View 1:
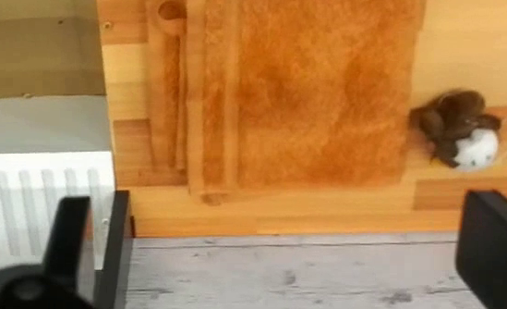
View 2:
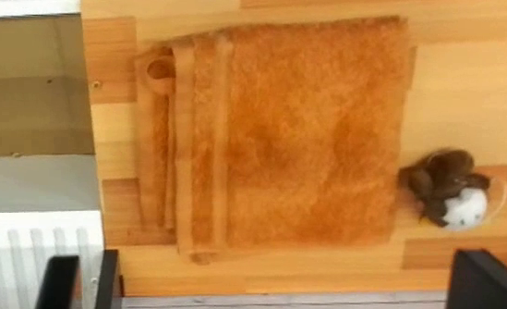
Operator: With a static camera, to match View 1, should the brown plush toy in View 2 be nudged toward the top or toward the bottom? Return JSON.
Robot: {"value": "toward the top"}
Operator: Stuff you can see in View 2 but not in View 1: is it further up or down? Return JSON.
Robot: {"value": "up"}
